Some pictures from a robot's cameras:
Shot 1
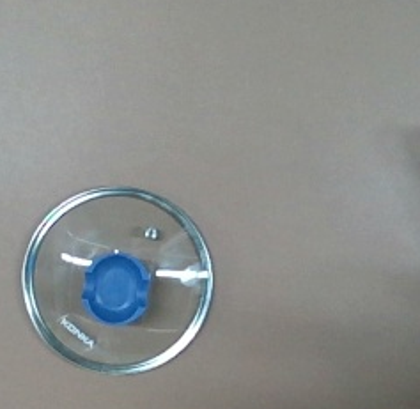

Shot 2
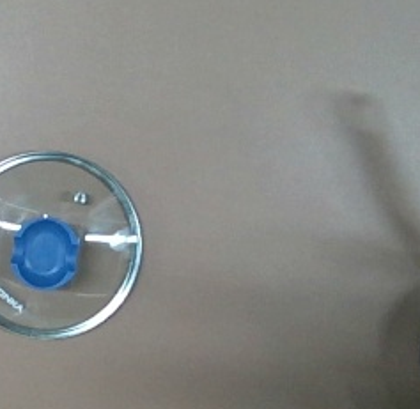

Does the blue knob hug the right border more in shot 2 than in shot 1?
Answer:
no
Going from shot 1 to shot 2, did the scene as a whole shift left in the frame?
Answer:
yes
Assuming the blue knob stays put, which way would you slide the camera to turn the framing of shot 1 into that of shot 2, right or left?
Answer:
right
